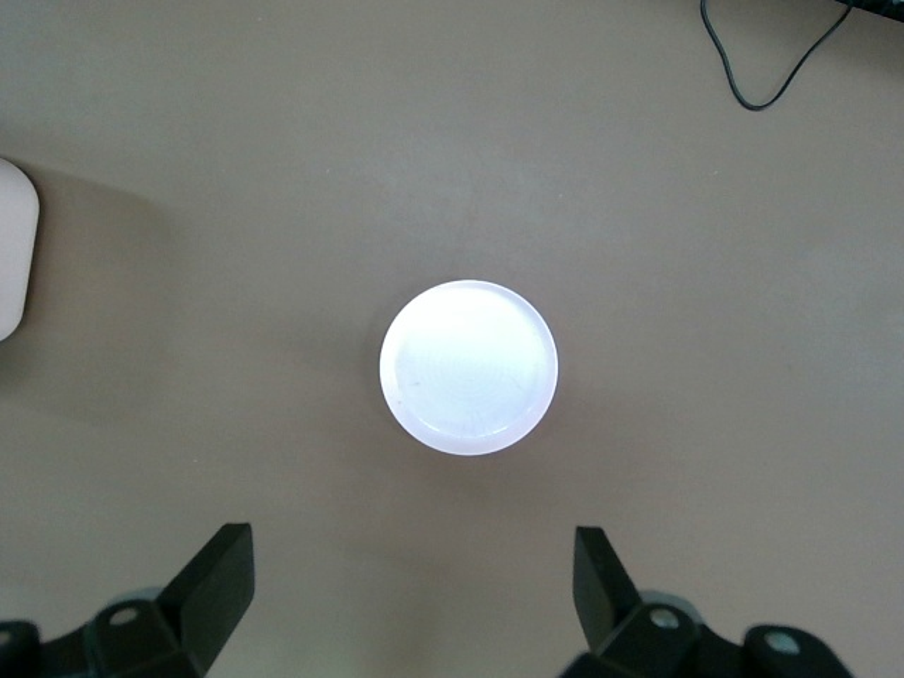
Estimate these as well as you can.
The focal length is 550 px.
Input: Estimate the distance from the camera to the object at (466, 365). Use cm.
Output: 58.7 centimeters
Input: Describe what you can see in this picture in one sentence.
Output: A round white object sits on a plain greyish-beige surface between two black gripper fingers, with part of a white rounded object at the left edge and a dark cable at the top right.
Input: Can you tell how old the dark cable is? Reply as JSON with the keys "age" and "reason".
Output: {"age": null, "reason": "I can't tell the cable's age from a photo."}
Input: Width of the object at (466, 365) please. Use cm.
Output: 18.7 centimeters
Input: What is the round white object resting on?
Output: It is on a plain greyish-beige surface.
